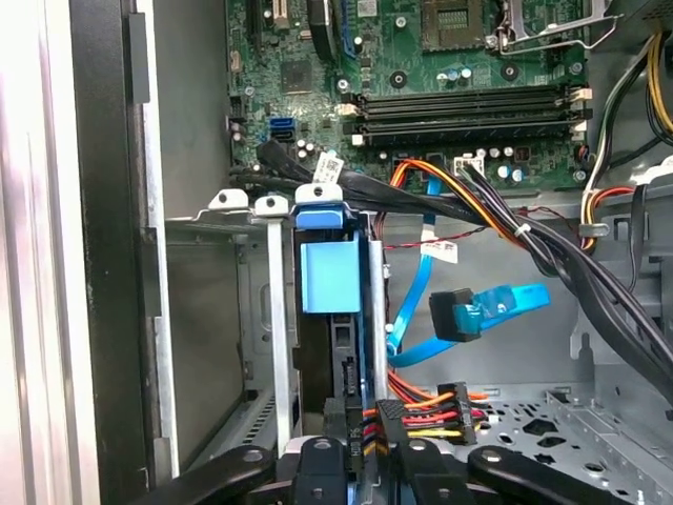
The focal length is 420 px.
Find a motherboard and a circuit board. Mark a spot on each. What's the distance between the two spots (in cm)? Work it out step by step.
Motherboard: at (380, 83), depth ~ 28.8 cm
Circuit board: at (279, 78), depth ~ 29.3 cm
Offset across the image ~ 7.1 cm
Depth offset = 29.3 - 28.8 = 0.5 cm
Distance = sqrt(offset across the image**2 + depth offset**2) = sqrt(7.1**2 + 0.5**2) = 7.1 cm
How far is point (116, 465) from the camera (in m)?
0.145
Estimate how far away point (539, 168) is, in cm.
28.1
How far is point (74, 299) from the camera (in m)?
0.333
